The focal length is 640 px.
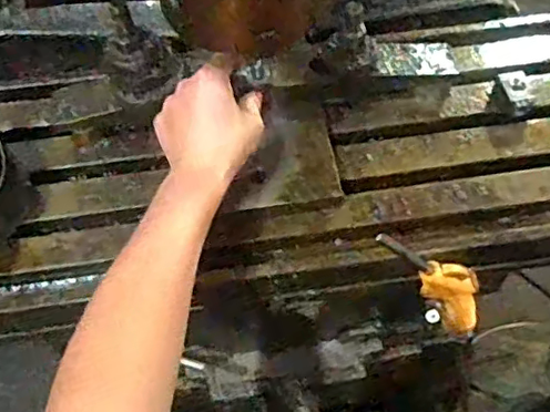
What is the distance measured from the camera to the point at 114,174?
0.56 meters

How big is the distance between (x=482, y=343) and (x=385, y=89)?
791mm

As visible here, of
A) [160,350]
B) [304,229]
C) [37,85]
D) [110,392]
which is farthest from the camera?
[37,85]

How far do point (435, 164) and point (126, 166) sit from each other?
26.9 cm

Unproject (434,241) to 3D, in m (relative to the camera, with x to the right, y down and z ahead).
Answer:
(0.128, 0.027, 0.514)

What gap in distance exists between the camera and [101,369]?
32.9cm

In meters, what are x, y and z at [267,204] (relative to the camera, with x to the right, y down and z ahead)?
(-0.006, -0.003, 0.506)

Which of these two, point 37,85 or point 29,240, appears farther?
point 37,85

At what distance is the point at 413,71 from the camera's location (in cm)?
54.2

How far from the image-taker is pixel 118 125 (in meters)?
0.56

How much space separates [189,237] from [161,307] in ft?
0.19

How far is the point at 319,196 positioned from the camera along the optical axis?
0.51 meters

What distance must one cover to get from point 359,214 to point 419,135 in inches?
3.84

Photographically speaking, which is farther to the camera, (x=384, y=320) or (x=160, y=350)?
(x=384, y=320)

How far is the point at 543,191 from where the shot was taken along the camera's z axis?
0.53m

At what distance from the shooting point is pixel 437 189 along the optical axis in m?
0.53

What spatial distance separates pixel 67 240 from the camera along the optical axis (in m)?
0.53

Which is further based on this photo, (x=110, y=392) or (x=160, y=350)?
(x=160, y=350)

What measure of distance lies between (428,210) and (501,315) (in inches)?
37.35

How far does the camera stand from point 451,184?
20.85 inches

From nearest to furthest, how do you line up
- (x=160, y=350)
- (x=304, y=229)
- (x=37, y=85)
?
(x=160, y=350), (x=304, y=229), (x=37, y=85)

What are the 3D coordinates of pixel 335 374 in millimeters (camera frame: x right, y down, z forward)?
(59, 162, 635)

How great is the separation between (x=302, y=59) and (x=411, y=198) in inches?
6.01
